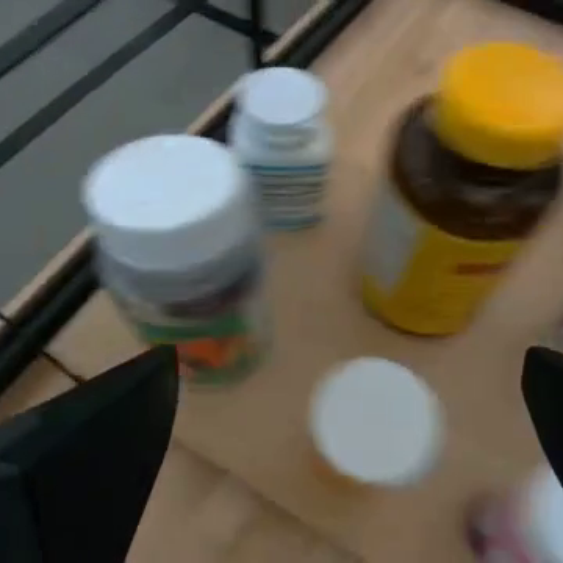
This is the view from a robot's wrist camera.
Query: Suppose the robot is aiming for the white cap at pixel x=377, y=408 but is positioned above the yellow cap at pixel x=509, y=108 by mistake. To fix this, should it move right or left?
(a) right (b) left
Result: (b)
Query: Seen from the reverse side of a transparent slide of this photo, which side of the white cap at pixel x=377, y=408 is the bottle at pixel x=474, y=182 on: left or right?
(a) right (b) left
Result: (b)
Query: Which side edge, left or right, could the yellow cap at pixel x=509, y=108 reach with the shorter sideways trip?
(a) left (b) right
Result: (b)
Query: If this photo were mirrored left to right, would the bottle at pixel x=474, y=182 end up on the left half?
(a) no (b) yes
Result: (b)
